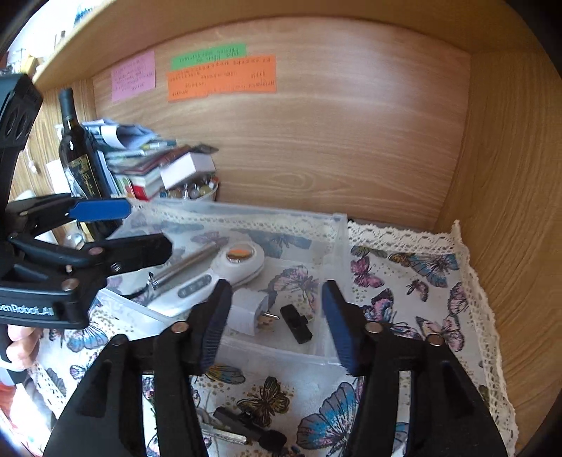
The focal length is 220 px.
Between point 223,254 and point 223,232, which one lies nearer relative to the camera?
point 223,254

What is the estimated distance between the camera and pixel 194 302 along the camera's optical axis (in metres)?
0.203

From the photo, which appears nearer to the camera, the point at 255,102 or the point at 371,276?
the point at 371,276

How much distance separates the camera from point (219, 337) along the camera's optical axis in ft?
0.281

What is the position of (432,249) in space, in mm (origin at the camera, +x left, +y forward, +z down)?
(-238, 266, 25)

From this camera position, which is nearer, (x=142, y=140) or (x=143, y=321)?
(x=143, y=321)

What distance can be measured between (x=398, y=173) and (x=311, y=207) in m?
0.168

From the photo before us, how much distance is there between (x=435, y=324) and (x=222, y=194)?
0.410 meters

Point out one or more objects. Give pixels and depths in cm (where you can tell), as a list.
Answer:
- cloth (422, 281): 23.8 cm
- silver flashlight (186, 264): 26.2 cm
- clear plastic tray (337, 232)
- wine bottle (76, 148)
- small black adapter (297, 323): 19.6 cm
- white plug adapter (246, 313): 17.5 cm

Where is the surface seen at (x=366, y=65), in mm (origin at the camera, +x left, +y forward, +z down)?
(-131, 223, -242)

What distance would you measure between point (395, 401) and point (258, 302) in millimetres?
152

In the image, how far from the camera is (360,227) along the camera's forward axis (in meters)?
0.302

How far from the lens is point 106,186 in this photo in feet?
0.960

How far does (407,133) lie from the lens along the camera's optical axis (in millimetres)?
266

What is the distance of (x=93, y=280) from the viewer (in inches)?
2.65

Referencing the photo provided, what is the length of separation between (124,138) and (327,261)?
0.397m

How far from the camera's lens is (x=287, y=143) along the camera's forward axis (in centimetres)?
33.1

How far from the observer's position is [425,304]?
20.6 cm
